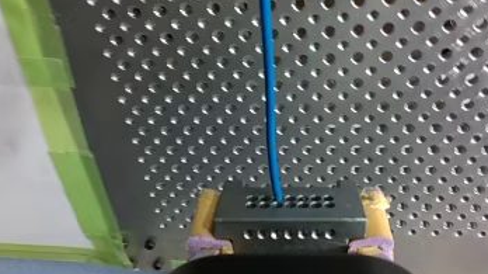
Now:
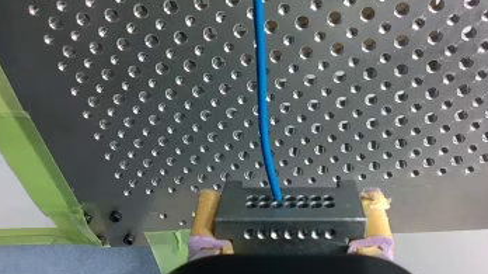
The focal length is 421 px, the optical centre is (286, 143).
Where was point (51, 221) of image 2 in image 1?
[89, 243]
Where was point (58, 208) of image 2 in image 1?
[99, 233]
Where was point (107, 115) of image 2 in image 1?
[158, 158]
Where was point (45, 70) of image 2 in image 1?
[112, 118]
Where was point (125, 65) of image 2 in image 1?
[182, 120]
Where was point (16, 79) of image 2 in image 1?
[85, 122]
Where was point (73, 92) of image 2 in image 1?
[133, 136]
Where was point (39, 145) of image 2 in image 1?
[94, 177]
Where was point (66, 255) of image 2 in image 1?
[96, 273]
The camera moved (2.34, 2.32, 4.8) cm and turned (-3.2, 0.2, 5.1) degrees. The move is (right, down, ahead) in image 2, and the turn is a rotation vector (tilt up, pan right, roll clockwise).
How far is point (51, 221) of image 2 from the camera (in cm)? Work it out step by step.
Same point in image 1: (89, 243)
Lens distortion: small
Without the rotation = (89, 243) rotated by (3.2, -0.2, -5.1) degrees = (98, 236)
Shift in x = 98 - 51 = 47 px
Pixels from centre = 98 - 286 = -188 px
Depth = (focal length × move right - pixels from centre × move ahead) / shift = (421 × 2.34 - (-188) × 4.8) / 47 = (985.14 - (-902.4)) / 47 = 1887.54 / 47 = 40.2 cm
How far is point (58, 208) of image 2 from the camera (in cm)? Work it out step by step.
Same point in image 1: (99, 233)
Lens distortion: small
Without the rotation = (99, 233) rotated by (3.2, -0.2, -5.1) degrees = (107, 225)
Shift in x = 107 - 58 = 49 px
Pixels from centre = 107 - 286 = -179 px
Depth = (focal length × move right - pixels from centre × move ahead) / shift = (421 × 2.34 - (-179) × 4.8) / 49 = (985.14 - (-859.2)) / 49 = 1844.34 / 49 = 37.6 cm
